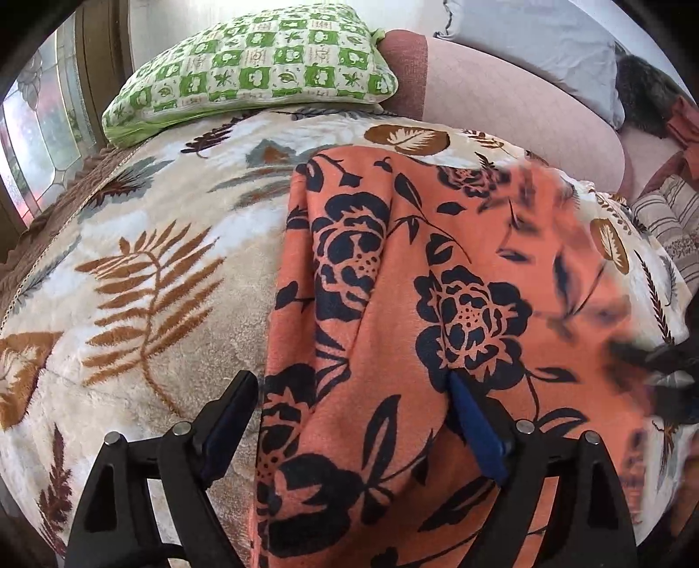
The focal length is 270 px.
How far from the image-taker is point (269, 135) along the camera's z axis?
0.967 feet

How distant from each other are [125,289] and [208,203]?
0.352 feet

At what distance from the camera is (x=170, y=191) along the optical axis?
22.3cm

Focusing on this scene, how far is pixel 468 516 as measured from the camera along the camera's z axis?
0.076 metres

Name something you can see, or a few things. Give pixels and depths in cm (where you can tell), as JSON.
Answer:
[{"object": "green checked pillow", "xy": [262, 66]}, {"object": "grey cushion", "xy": [533, 44]}, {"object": "orange garment", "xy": [437, 271]}, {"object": "leaf-patterned blanket", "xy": [144, 262], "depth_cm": 16.5}]

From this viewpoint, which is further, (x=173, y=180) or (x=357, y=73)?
(x=357, y=73)

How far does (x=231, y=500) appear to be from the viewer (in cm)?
8.7

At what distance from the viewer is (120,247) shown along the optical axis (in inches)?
6.81

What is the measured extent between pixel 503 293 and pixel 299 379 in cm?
11.9

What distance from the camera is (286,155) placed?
26.5 centimetres

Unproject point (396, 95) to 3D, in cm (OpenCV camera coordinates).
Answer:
(9.4, -40.6, 41.4)

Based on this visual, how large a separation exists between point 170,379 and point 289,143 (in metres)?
0.291

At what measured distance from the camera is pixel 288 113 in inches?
13.21

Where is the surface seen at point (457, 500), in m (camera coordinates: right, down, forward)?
(0.045, 0.083, 0.080)

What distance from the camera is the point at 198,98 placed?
0.898 feet

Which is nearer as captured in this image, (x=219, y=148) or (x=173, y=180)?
(x=173, y=180)

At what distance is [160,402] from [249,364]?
5.6cm

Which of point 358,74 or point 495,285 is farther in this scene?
point 358,74
